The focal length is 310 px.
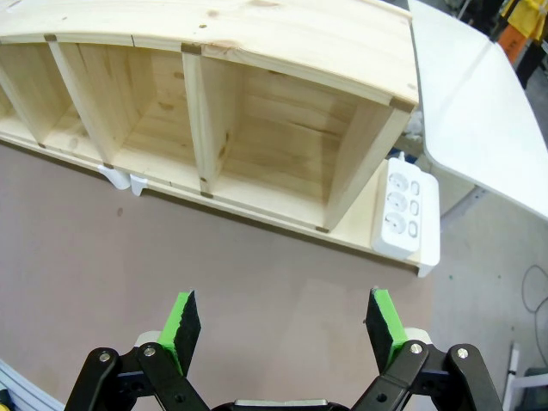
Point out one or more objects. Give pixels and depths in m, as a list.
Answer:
- power strip [404, 211]: 0.485 m

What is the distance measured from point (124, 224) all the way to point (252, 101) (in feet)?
1.022

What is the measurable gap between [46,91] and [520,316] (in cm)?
239.9

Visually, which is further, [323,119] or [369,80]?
[323,119]

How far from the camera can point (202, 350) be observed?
430 millimetres

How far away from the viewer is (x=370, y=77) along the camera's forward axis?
0.805 ft

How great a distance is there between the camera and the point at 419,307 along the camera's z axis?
50.3 cm

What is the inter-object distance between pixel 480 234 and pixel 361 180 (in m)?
1.791

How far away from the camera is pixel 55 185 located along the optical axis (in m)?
0.520

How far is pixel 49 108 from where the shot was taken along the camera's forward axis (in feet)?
1.571

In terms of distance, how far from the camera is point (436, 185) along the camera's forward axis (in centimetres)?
57.2

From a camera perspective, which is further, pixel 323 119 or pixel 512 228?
pixel 512 228

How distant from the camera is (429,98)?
815mm

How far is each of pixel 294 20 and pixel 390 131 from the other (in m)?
0.146

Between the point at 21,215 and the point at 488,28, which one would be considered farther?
the point at 488,28

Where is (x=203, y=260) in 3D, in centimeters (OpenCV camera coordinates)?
(-11.6, 8.9, 49.8)

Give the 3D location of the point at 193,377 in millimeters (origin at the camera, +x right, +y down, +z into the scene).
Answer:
(-120, 257, 408)

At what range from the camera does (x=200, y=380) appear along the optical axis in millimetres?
407
